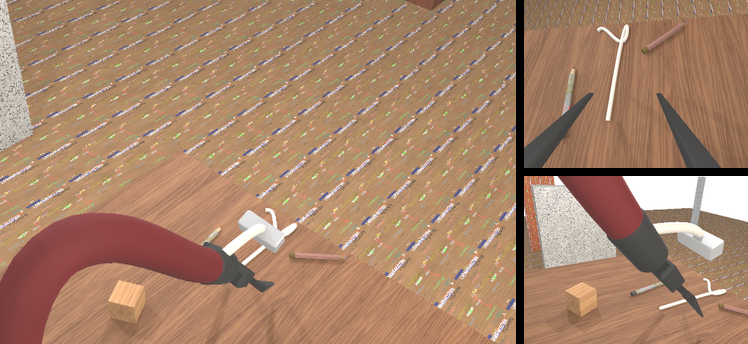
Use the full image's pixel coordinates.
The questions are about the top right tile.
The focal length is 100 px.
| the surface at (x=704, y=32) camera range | 7.4 inches. |
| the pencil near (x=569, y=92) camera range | 6.9 inches. |
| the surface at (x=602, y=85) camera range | 7.1 inches. |
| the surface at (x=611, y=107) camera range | 6.3 inches. |
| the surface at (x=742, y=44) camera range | 6.6 inches. |
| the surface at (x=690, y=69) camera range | 6.6 inches. |
